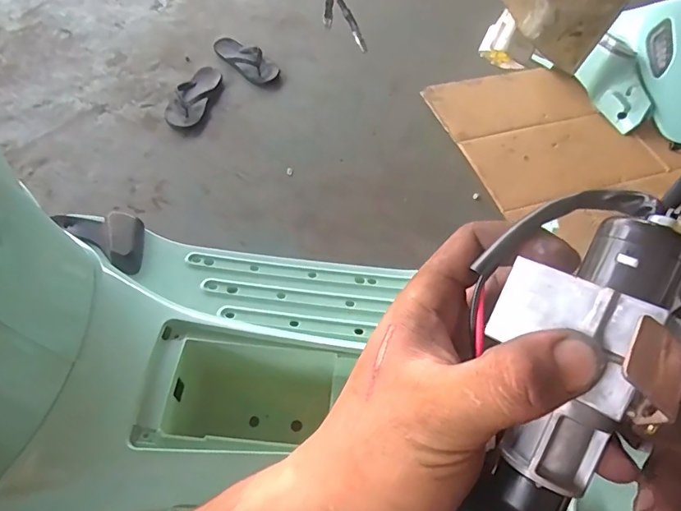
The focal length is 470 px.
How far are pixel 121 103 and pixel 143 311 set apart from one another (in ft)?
3.410

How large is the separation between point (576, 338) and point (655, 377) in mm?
22

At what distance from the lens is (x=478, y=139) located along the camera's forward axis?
4.090 feet

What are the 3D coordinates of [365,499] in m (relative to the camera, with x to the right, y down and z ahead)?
(0.009, 0.083, 0.161)

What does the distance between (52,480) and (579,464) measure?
1.403 feet

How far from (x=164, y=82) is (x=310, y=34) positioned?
516mm

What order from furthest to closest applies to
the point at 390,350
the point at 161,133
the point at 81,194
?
the point at 161,133 > the point at 81,194 > the point at 390,350

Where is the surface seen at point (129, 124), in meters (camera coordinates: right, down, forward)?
(-0.550, -0.341, 1.231)

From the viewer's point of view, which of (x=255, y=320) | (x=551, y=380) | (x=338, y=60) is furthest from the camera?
(x=338, y=60)

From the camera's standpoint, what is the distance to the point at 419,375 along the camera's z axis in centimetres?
16.0

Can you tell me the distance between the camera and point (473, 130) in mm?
1271

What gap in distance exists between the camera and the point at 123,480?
0.455m

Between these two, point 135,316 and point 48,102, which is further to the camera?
point 48,102

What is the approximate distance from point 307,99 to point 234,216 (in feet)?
1.487

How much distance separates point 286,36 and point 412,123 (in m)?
0.598

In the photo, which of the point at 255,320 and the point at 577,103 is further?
the point at 577,103

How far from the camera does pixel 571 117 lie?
1.273 meters

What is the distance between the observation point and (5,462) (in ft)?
1.255

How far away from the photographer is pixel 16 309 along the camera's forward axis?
36.1cm

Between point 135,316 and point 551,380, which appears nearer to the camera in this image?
point 551,380

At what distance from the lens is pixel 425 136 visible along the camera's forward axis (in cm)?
125.3

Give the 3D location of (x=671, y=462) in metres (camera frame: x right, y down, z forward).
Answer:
(0.112, 0.070, 0.160)

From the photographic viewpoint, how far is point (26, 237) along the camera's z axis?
0.367 meters
